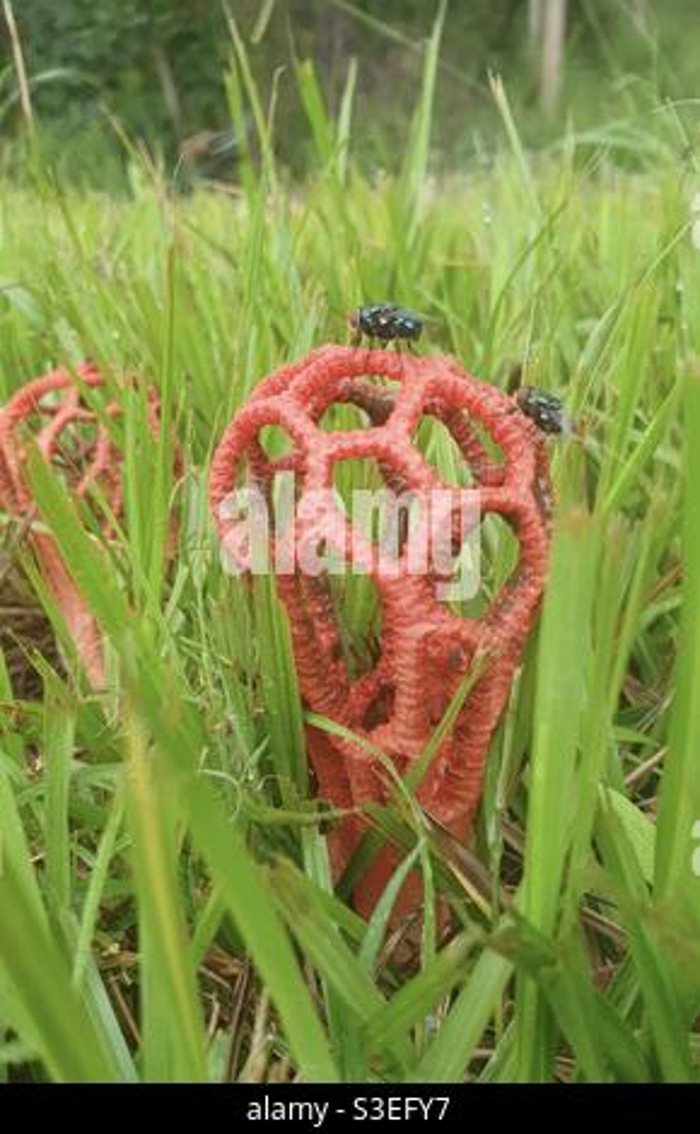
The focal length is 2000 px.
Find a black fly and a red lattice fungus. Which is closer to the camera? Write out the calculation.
Black fly: at (385, 324), depth ≈ 28.6 cm
Red lattice fungus: at (399, 592), depth ≈ 25.4 cm
Compare the depths: 25.4 < 28.6
Closer to the camera: red lattice fungus
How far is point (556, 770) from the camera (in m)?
0.23
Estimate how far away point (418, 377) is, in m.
0.26
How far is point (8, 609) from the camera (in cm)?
35.6
